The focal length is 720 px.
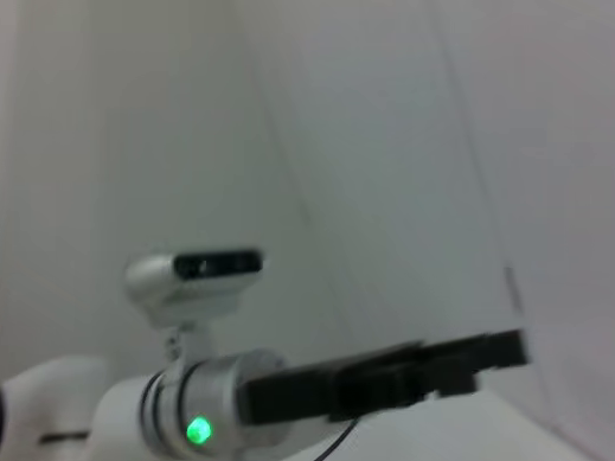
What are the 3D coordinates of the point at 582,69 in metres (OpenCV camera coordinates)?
(0.202, -0.118, 0.527)

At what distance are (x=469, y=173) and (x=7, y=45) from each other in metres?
0.646

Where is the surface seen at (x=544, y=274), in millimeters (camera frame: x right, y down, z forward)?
(222, 41, 669)

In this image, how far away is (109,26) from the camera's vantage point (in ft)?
3.405

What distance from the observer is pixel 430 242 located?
0.861 m

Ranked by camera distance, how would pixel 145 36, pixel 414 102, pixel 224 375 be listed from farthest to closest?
pixel 145 36 > pixel 414 102 > pixel 224 375

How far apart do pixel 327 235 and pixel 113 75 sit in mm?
408

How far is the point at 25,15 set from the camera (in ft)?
3.239

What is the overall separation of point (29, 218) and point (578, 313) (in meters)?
0.727

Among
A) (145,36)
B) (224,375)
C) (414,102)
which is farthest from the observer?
(145,36)

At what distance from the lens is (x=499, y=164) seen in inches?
26.33

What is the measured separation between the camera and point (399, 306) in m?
1.025

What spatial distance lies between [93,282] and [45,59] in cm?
31.4

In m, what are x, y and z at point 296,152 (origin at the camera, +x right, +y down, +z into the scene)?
(-0.017, -0.125, 1.147)

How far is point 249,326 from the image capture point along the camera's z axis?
3.780 ft

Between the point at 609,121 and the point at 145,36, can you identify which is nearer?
the point at 609,121

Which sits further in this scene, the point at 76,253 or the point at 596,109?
the point at 76,253

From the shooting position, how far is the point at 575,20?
0.516 metres

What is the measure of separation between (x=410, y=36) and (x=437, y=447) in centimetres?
47.5

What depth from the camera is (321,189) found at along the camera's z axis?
112.9 centimetres

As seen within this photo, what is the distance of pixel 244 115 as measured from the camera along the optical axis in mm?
1138

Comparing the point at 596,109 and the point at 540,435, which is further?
the point at 540,435

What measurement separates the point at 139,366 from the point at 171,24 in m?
0.509
